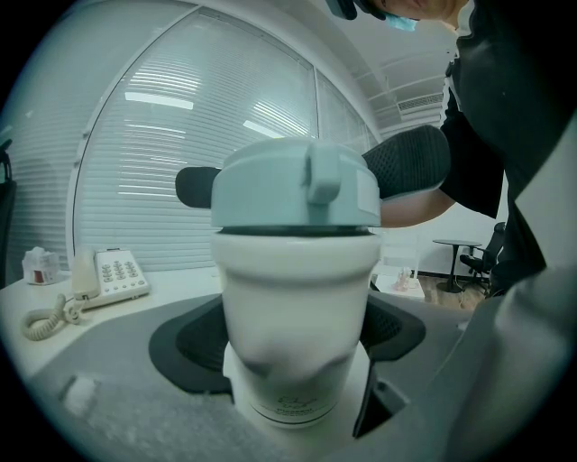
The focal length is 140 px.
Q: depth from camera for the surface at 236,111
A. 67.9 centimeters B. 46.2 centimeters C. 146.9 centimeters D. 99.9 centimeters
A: B
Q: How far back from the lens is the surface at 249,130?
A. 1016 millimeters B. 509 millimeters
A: B
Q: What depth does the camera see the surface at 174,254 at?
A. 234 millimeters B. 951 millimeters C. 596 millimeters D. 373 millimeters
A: D
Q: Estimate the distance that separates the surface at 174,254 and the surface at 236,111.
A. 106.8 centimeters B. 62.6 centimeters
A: B
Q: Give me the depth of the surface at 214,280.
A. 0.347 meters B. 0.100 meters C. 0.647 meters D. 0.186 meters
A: A
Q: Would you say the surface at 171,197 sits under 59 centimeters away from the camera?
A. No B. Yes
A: B
